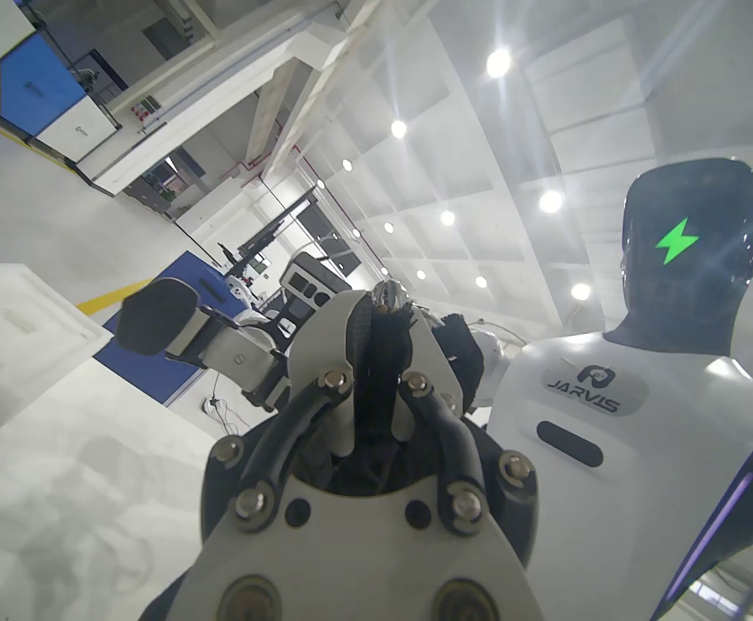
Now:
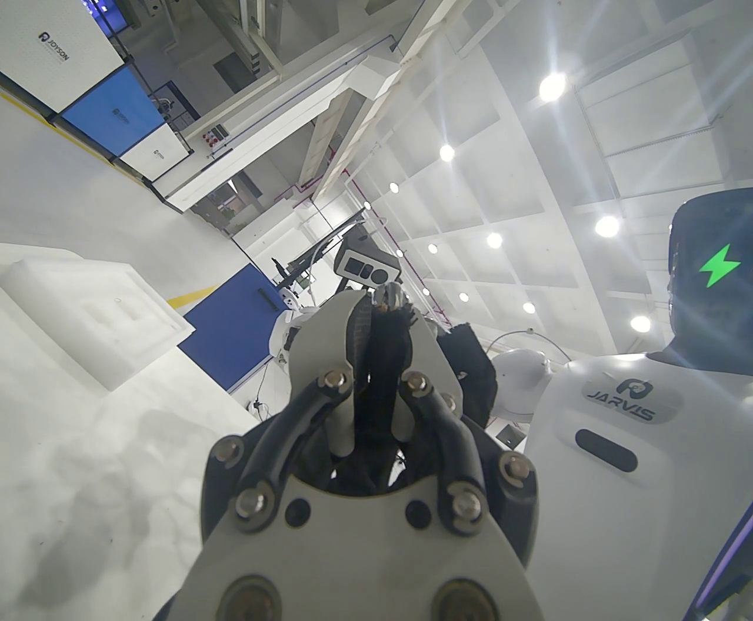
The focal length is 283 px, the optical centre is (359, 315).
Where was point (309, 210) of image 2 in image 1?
[258, 190]
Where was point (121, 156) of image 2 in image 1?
[38, 135]
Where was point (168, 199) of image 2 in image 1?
[96, 181]
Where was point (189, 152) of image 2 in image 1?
[117, 127]
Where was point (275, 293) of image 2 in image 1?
[220, 282]
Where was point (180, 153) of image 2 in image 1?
[107, 129]
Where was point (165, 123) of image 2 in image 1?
[86, 96]
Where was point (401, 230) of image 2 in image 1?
[357, 209]
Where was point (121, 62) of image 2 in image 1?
[32, 29]
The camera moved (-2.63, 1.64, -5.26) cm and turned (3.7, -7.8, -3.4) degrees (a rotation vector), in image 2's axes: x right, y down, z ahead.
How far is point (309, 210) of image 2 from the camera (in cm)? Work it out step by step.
In image 1: (258, 190)
Lens distortion: small
With the camera's turn undone = (258, 190) rotated by (-3.7, 7.8, 3.4) degrees = (308, 211)
Shift in x = 308 - 309 = -1 px, too small to triangulate
Depth by eye ≈ 714.4 cm
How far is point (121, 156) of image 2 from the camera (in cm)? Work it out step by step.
In image 1: (38, 135)
Lens distortion: too large to triangulate
Depth by eye ≈ 339.6 cm
